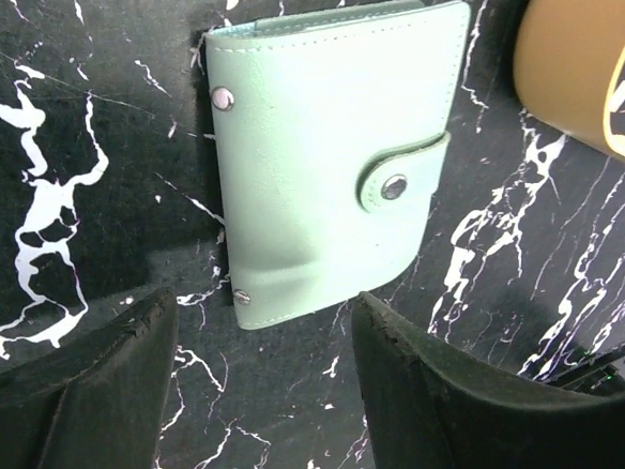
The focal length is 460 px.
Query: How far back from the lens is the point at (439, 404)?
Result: 7.4 cm
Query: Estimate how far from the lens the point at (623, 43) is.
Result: 14.3 cm
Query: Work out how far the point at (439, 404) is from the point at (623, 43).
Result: 12.8 cm
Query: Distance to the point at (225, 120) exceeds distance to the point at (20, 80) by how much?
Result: 2.2 cm
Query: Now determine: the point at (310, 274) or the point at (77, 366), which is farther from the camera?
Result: the point at (310, 274)
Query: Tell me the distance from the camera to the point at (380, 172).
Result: 15.0 cm
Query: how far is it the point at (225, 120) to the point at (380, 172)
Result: 5.3 cm
